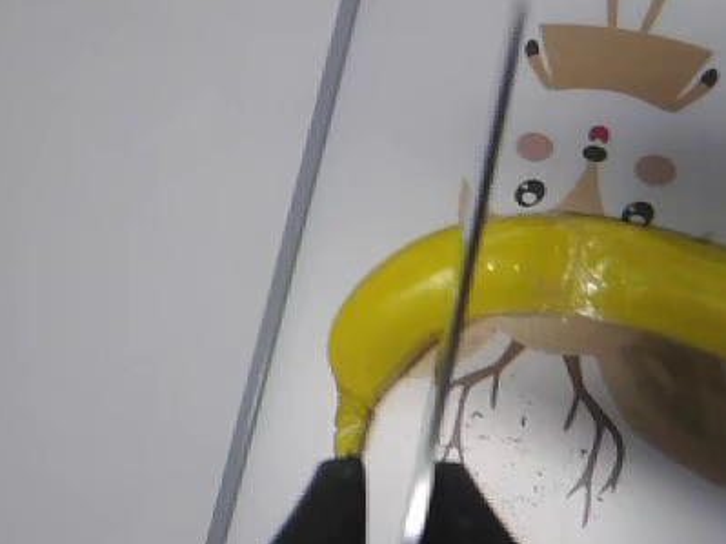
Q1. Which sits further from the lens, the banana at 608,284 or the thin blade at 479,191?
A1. the thin blade

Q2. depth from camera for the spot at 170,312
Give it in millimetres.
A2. 372mm

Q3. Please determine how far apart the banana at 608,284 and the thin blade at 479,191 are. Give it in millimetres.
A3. 68mm

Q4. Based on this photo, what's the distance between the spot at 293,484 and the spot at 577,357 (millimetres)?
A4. 119mm

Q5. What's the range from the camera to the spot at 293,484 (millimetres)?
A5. 345mm

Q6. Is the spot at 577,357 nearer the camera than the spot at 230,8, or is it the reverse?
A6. the spot at 577,357

